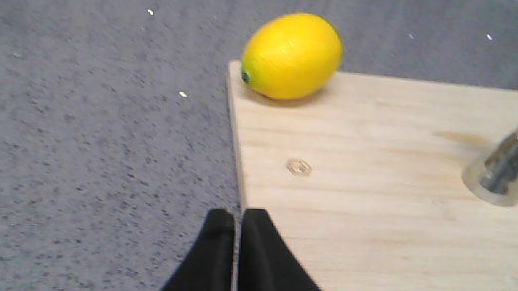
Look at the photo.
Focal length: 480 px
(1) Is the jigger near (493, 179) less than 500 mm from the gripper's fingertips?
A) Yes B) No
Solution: A
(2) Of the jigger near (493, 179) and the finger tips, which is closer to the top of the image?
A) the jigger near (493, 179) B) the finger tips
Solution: A
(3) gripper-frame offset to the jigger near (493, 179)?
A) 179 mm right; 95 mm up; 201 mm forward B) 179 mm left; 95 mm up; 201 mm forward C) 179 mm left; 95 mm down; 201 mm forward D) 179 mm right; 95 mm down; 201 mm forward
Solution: D
